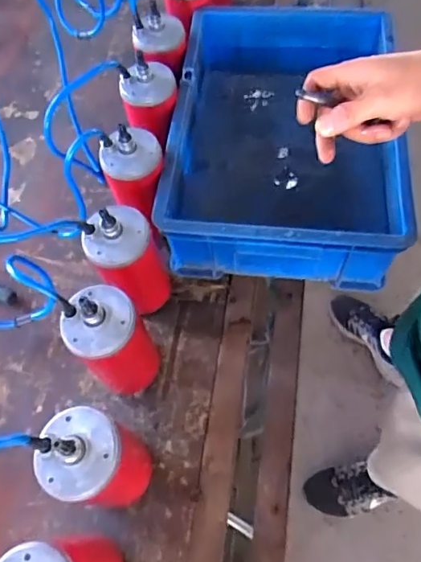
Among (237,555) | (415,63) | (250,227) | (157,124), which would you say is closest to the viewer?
(415,63)

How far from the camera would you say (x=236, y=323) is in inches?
26.09

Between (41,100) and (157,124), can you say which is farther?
(41,100)

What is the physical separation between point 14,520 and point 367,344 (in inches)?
38.89

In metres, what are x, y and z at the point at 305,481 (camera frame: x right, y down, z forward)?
(0.236, 0.484, 1.323)

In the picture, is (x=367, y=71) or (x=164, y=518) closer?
(x=367, y=71)

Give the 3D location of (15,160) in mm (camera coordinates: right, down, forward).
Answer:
(-324, -201, 801)

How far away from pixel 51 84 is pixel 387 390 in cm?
108.8

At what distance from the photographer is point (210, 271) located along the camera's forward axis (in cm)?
69.1

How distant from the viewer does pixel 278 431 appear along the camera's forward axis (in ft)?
2.01

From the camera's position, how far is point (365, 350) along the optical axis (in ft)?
4.62

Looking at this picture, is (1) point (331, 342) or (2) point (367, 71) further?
(1) point (331, 342)

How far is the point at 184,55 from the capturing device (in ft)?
2.20

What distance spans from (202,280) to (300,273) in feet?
0.44

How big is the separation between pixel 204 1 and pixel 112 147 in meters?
0.33

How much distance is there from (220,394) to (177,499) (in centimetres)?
12.1

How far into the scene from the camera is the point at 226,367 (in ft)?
2.10

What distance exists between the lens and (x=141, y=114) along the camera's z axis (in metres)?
0.65

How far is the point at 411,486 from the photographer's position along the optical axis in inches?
25.07

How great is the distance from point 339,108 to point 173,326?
0.36 m

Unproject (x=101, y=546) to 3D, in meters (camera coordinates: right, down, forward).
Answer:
(-0.108, 0.257, 0.537)

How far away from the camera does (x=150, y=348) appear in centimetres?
65.1

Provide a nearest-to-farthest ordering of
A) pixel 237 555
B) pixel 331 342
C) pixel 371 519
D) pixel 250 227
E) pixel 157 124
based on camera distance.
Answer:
pixel 250 227, pixel 157 124, pixel 237 555, pixel 371 519, pixel 331 342
